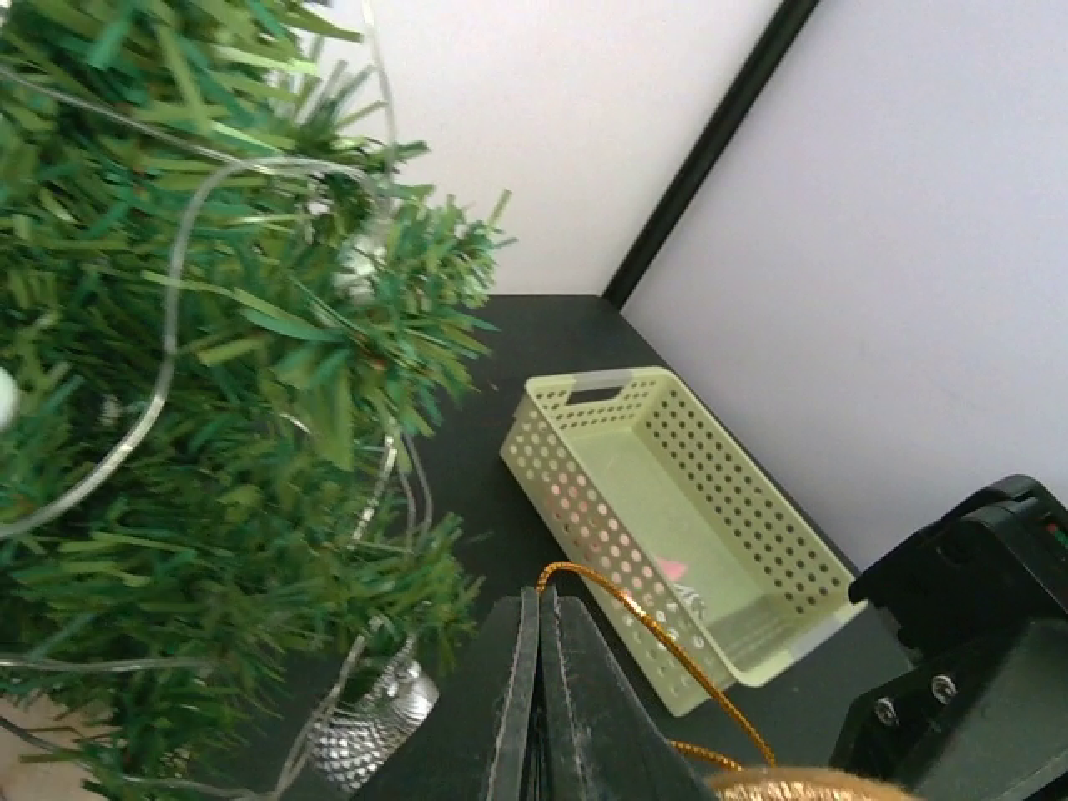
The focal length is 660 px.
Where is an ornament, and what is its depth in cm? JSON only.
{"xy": [357, 738], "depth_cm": 21.4}
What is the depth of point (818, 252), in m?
0.793
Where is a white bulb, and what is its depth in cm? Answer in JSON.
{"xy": [9, 391], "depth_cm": 11.0}
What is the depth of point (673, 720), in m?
0.485
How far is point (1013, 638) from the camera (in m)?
0.129
